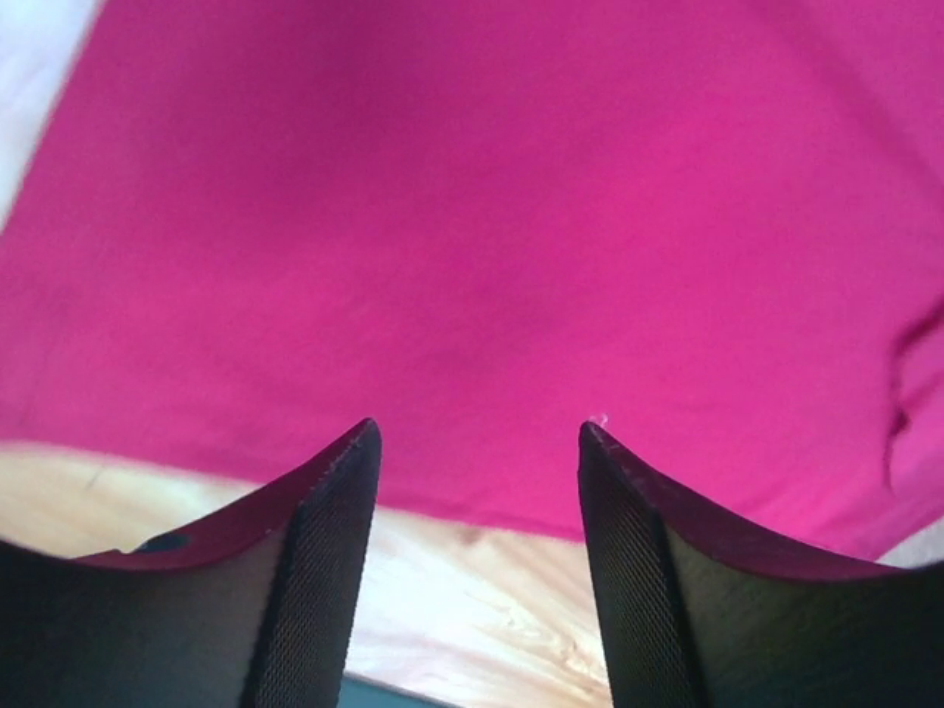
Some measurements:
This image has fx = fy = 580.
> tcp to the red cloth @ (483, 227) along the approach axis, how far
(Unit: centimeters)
It's 7.6 cm.
